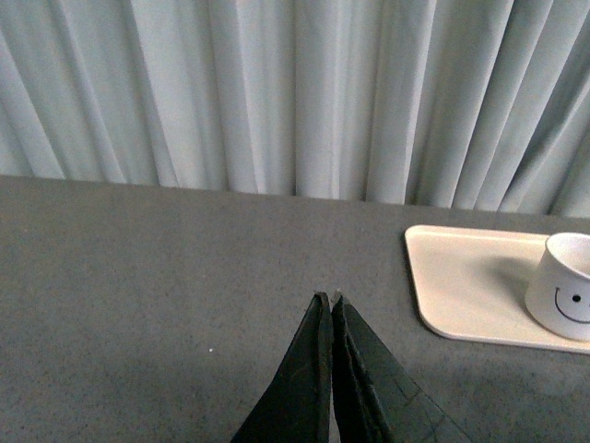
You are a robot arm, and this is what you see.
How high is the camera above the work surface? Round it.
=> 0.30 m
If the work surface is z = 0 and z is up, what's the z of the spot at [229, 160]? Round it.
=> 0.07 m
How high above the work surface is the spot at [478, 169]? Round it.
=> 0.09 m
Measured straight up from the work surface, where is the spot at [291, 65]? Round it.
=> 0.23 m
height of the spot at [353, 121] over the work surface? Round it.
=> 0.15 m
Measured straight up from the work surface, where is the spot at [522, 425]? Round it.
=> 0.00 m
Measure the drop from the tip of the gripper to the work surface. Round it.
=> 0.23 m
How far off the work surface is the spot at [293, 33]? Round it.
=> 0.28 m
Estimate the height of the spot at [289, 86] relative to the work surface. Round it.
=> 0.20 m
